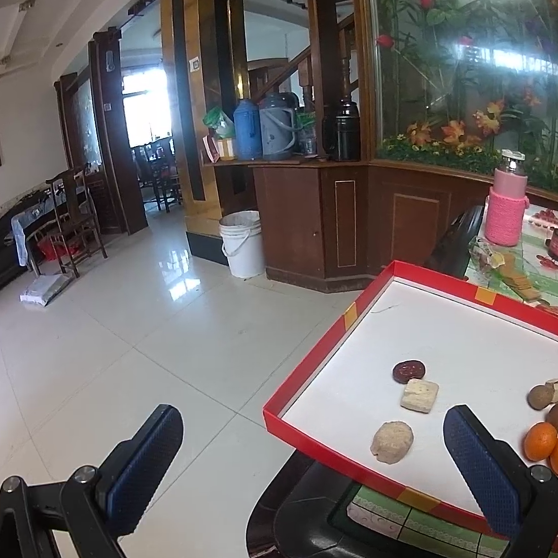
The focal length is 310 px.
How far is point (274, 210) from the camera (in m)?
1.624
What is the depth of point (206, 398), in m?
1.207
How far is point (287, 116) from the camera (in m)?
1.308
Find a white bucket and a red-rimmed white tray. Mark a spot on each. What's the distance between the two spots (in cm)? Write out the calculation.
White bucket: at (243, 244), depth ≈ 184.6 cm
Red-rimmed white tray: at (317, 374), depth ≈ 26.9 cm
Gap in the image plane ≈ 64.9 cm
Depth gap = 184.6 - 26.9 = 157.7 cm
Straight-line distance = sqrt(gap in the image plane^2 + depth gap^2) = sqrt(64.9^2 + 157.7^2) = 170.5 cm
